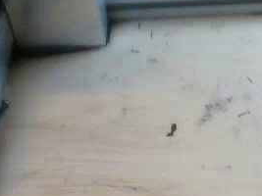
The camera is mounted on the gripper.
1. The surface at (129, 123) is how far from the camera (inches)? Reply in plain English.
Looks like 18.1 inches.
2. Say the depth of the surface at (172, 74). Measure in inches. Reply in plain English.
Around 19.4 inches.
3. How far away from the viewer does the table at pixel (181, 143) sit (inches)? Reply in plain English.
The table at pixel (181, 143) sits about 17.4 inches away.
4. What distance is the surface at (72, 2) from the camera at (inches)? Reply in plain English.
That's 19.1 inches.
5. depth from camera for the surface at (199, 139)
Measure in inches. Reply in plain English.
Somewhere near 17.4 inches.
6. depth of the surface at (94, 96)
Measure in inches. Reply in plain English.
Close to 19.1 inches.
